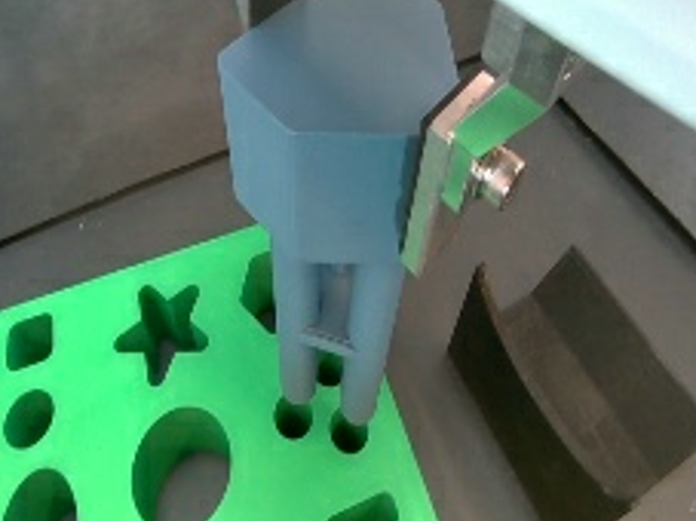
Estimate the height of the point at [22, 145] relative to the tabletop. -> 4.2 centimeters
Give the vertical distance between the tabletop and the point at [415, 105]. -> 21.8 centimeters
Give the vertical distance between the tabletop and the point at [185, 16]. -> 7.6 centimeters
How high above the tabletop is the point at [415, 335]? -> 0.0 centimeters
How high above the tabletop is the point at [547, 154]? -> 0.0 centimeters
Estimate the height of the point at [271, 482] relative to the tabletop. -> 5.0 centimeters
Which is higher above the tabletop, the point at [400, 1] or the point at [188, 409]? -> The point at [400, 1]
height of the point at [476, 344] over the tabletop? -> 3.5 centimeters
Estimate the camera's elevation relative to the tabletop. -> 30.4 centimeters
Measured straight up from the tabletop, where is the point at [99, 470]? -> 4.9 centimeters
